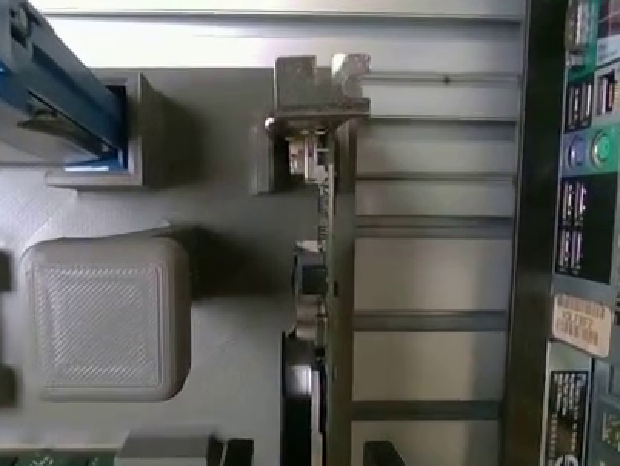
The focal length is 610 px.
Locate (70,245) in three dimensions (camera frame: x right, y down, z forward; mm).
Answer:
(-42, 2, 104)

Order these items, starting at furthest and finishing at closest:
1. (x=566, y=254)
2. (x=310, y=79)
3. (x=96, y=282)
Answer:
(x=566, y=254) > (x=310, y=79) > (x=96, y=282)

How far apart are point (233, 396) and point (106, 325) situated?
152 mm

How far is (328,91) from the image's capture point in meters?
0.12

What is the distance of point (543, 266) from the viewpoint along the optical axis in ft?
0.80

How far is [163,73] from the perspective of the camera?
0.24 meters

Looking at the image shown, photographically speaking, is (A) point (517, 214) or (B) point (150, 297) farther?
(A) point (517, 214)

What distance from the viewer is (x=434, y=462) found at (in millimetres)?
260

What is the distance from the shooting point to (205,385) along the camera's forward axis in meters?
0.24

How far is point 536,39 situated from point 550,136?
0.119 feet

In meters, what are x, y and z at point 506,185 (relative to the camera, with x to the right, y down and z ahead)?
(0.081, -0.019, 0.260)

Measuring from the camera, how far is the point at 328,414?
17.3 cm

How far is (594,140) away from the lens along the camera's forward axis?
0.22 m

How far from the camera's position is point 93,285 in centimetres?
10.1

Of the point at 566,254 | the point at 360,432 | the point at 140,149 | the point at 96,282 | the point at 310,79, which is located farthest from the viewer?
the point at 360,432

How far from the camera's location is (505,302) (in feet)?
0.86

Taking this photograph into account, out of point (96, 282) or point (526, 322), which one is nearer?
point (96, 282)

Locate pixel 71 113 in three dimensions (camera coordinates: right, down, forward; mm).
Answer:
(-60, -30, 152)

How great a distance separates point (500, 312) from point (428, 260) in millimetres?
38

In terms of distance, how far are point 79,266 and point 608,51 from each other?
0.625 ft

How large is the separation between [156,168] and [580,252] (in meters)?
0.16

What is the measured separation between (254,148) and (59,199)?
80 mm

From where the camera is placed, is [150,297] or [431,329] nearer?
[150,297]
